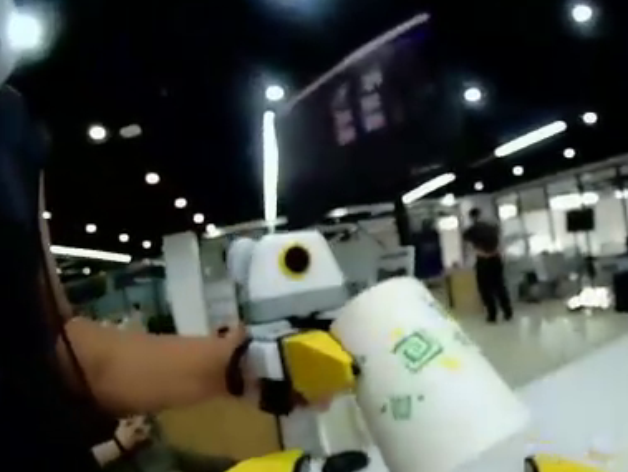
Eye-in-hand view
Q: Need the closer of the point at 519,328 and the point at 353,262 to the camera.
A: point at 519,328
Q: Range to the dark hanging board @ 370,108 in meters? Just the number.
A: 0.72
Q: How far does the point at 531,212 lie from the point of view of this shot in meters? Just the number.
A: 4.92
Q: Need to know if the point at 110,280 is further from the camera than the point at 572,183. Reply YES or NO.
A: YES.
